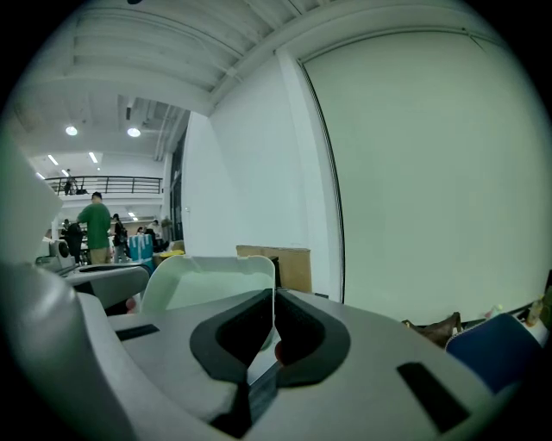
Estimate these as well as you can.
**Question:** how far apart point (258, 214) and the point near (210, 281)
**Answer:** 72.2cm

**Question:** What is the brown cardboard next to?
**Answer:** It's right next to the pale green container, just behind its right side.

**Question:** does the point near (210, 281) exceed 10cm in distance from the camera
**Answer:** Yes

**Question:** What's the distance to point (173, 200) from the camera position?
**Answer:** It's roughly 361.2cm from the lens.

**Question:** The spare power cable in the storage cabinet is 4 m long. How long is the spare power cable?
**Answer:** 4 m

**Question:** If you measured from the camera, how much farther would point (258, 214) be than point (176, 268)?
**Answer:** 71.7cm more distance.

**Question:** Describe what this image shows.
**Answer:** A fisheye view from a gripper with black jaws in a large white-walled indoor space, with a pale green bin just ahead and people standing in the background on the left.

